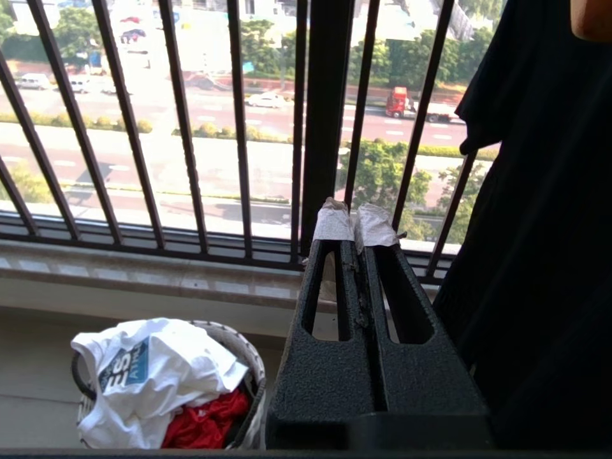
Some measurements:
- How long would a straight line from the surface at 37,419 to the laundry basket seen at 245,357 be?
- 66.4 cm.
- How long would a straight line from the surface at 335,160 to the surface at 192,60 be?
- 37.4 cm.
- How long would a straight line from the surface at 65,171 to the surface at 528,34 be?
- 108.5 cm.
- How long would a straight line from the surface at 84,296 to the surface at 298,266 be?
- 64.7 cm.
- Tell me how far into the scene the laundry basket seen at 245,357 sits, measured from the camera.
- 97.6 cm.
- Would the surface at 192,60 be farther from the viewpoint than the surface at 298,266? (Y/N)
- N.
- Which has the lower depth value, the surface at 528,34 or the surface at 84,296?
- The surface at 528,34.
